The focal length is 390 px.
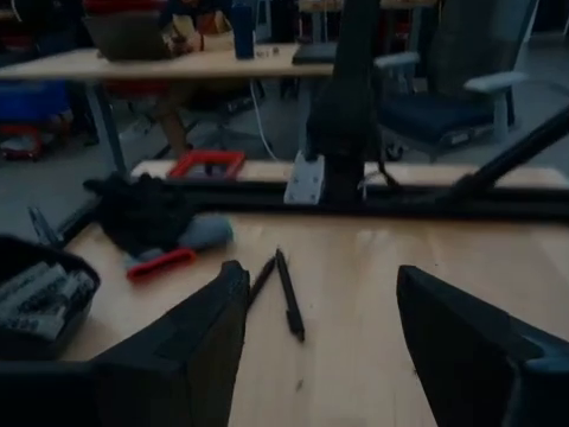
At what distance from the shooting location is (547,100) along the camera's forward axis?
3.363m

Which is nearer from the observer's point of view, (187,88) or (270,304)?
(270,304)

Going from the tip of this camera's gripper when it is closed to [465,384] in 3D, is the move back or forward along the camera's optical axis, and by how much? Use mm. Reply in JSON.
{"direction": "back", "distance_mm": 37}

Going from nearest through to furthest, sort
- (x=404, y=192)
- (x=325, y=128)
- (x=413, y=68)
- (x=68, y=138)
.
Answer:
(x=325, y=128) < (x=404, y=192) < (x=413, y=68) < (x=68, y=138)

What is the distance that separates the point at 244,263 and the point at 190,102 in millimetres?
2029

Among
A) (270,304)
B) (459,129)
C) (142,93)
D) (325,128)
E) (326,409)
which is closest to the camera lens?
(326,409)

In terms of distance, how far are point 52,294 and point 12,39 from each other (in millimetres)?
3876

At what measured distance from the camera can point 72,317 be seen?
33.7cm

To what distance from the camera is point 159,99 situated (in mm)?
2156

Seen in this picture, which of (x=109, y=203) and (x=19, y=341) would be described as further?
(x=109, y=203)

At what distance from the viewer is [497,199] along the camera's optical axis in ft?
1.722

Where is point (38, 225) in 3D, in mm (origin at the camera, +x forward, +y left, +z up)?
(491, 316, -16)

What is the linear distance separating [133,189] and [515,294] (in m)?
0.489

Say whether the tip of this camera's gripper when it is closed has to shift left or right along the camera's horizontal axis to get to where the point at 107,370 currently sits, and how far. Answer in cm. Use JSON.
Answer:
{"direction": "left", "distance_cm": 2.8}

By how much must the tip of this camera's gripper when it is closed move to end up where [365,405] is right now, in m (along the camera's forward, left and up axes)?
(0.183, -0.052, -0.127)

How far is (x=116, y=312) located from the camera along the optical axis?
15.49 inches

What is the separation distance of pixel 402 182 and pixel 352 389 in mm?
390

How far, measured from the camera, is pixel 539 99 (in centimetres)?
340.8

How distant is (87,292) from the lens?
0.354 m

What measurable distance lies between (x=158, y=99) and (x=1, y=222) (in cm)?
108.4

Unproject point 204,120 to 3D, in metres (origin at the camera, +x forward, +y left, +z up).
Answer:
(2.403, 0.499, 0.581)

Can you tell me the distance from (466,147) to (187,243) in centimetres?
156.7

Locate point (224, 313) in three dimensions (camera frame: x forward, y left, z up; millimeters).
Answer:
(78, 12, -20)

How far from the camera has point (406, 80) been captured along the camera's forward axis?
207.5cm

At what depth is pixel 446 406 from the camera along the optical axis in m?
0.079

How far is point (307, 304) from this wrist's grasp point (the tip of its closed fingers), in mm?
290

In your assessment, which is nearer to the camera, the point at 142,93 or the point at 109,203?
the point at 109,203
